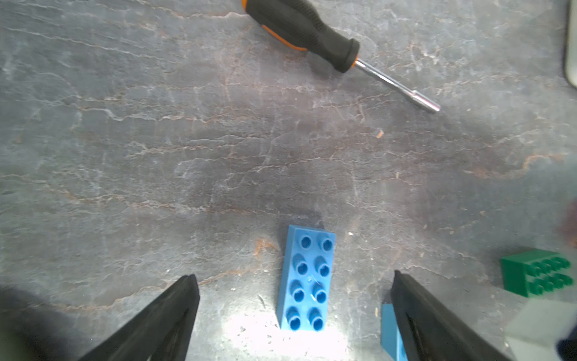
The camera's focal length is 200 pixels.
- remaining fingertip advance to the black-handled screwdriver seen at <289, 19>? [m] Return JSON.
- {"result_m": 0.111}
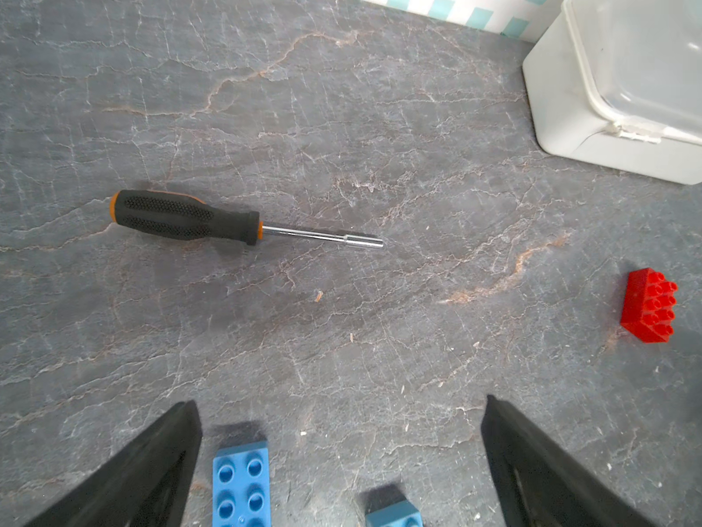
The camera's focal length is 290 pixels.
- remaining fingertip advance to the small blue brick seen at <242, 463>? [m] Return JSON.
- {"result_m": 0.041}
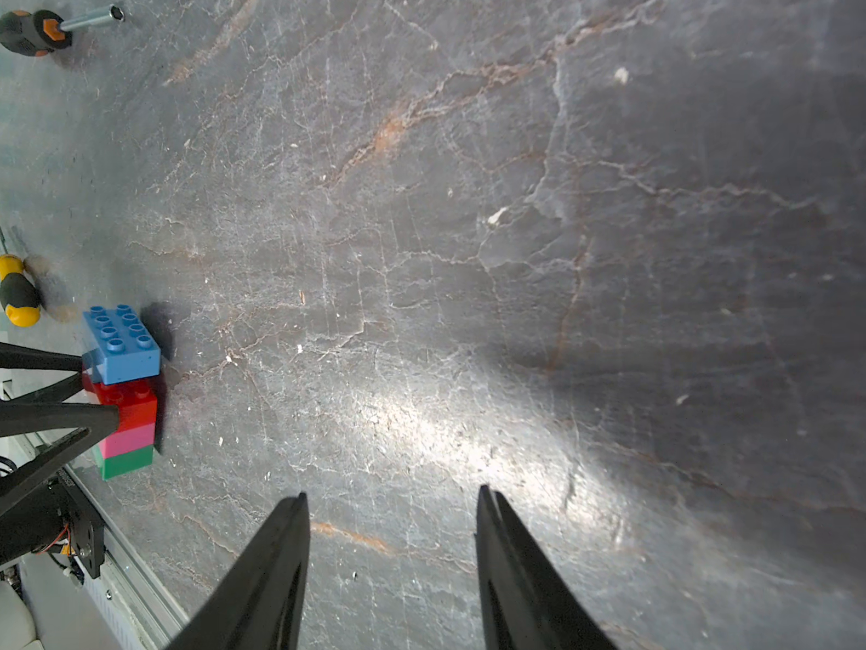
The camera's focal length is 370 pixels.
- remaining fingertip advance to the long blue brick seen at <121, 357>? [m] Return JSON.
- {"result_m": 0.148}
